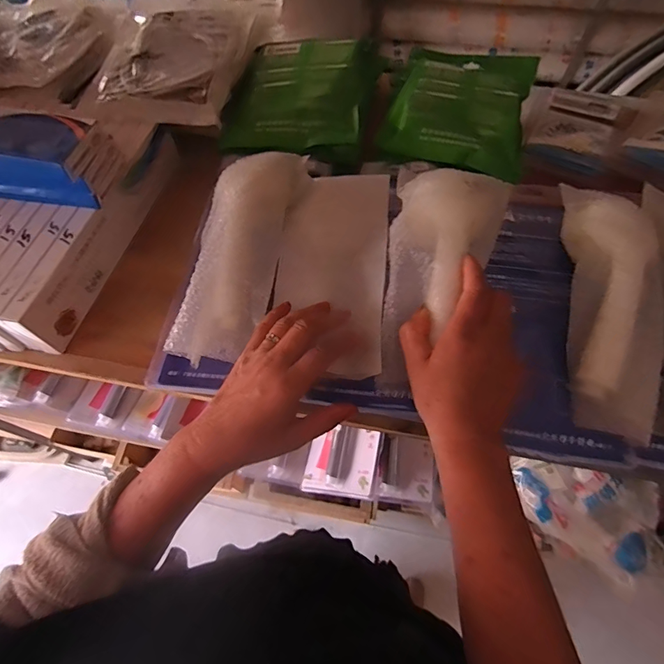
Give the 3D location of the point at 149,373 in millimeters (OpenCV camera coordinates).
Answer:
(-174, 40, 384)

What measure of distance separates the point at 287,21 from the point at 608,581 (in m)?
2.21

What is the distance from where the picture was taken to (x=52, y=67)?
22.50 inches

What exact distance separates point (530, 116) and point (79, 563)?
0.74 metres

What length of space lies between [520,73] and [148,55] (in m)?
0.54

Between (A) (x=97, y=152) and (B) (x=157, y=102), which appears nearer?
(A) (x=97, y=152)

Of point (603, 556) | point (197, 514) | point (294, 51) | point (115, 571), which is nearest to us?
point (115, 571)

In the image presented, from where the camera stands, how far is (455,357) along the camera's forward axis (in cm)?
30.4

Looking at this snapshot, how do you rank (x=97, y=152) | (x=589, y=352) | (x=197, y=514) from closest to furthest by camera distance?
(x=589, y=352) → (x=97, y=152) → (x=197, y=514)

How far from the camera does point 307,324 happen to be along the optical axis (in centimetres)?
33.6

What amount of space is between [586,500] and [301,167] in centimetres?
65.6

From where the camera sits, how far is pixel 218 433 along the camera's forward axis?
30.7 centimetres

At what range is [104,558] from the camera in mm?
296

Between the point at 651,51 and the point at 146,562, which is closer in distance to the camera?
the point at 146,562

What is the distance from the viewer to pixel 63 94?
1.921ft

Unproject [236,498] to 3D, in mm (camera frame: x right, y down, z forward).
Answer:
(-301, 523, 1265)

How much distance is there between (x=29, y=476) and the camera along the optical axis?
1466 mm

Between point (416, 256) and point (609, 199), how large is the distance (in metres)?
0.23

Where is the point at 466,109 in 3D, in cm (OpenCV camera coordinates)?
(17.2, -28.4, 51.5)

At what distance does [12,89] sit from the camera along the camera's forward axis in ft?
1.81

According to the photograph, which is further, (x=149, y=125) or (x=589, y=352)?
(x=149, y=125)

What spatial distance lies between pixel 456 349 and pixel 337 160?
319 mm

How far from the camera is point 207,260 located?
376mm
